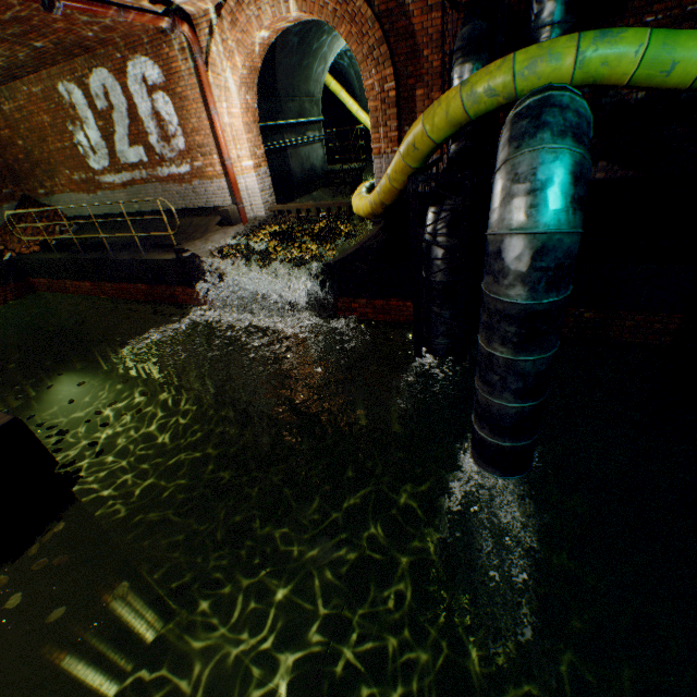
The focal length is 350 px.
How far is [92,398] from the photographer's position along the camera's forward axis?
1237cm

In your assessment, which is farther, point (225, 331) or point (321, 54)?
point (321, 54)

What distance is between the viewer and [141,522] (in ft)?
25.8

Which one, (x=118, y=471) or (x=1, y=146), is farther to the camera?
(x=1, y=146)

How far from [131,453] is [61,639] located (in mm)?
6614

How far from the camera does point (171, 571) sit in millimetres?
6637

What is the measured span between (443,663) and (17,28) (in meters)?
14.8

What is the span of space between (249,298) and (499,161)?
6.54 meters

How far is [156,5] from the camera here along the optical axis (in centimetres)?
696

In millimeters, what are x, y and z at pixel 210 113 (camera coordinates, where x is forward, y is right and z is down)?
(8320, -3289, -5603)

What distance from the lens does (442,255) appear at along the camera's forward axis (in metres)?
4.66

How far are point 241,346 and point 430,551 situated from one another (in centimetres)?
634

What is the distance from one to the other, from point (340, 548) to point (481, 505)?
13.6ft

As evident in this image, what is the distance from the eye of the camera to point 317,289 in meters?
6.94

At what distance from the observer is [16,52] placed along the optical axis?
8523 millimetres

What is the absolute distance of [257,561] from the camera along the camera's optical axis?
691cm

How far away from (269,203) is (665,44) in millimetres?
8220

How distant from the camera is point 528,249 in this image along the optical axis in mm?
2389

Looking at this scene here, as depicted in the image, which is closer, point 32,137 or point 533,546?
point 533,546

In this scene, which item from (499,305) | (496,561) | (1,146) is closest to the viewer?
(499,305)

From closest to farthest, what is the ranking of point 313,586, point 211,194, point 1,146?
1. point 313,586
2. point 211,194
3. point 1,146

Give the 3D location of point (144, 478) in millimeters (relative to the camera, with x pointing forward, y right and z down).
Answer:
(9289, -5443, 3469)

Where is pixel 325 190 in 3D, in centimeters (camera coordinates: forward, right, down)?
(1260, -85, -573)
